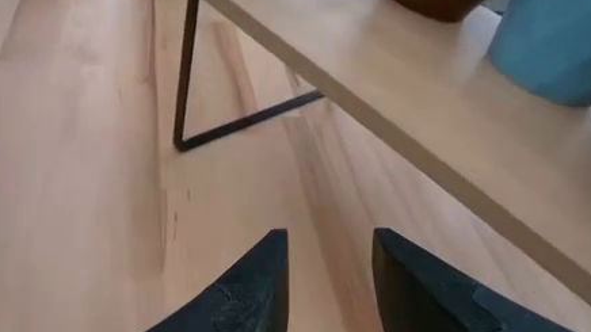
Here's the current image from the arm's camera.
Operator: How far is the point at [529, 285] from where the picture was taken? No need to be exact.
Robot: The camera is 0.35 meters from the point at [529, 285].
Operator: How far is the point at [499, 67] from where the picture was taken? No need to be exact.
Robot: The camera is 0.27 meters from the point at [499, 67].
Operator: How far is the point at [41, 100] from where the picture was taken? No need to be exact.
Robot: The camera is 0.37 meters from the point at [41, 100].
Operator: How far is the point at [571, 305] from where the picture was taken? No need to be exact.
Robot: The camera is 0.34 meters from the point at [571, 305].
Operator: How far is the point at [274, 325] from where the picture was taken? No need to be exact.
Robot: The camera is 0.08 meters from the point at [274, 325].
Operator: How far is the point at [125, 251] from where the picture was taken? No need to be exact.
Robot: The camera is 0.29 meters from the point at [125, 251].
